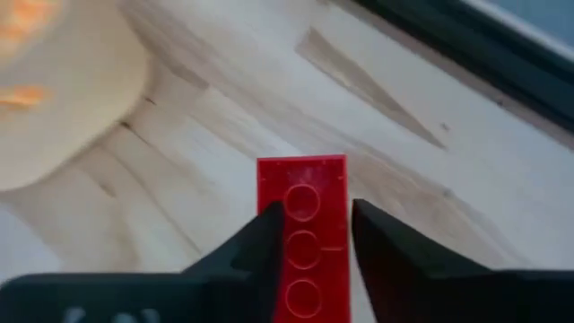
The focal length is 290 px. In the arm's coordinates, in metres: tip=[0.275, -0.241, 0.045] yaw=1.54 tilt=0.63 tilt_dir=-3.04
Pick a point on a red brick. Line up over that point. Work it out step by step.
Red brick: at (304, 225)
Spot straight below the gripper: (319, 213)
Error right in the picture ≈ -0.006 m
Error up in the picture ≈ -0.005 m
Picture right, in the arm's axes = (cos(yaw), sin(yaw)) = (cos(1.54), sin(1.54)) = (0.031, 1.000)
Picture up, in the arm's axes = (-sin(yaw), cos(yaw)) = (-1.000, 0.031)
Move = error right * picture right + error up * picture up = -0.006 * (0.031, 1.000) + (-0.005) * (-1.000, 0.031) = (0.005, -0.006) m
Target = tip + move = (0.275, -0.241) + (0.005, -0.006) = (0.280, -0.247) m
Distance to move = sqrt(0.005^2 + (-0.006)^2) = 0.008 m
Lined up before moving (within 0.02 m)? 0.008 < 0.02, so yes
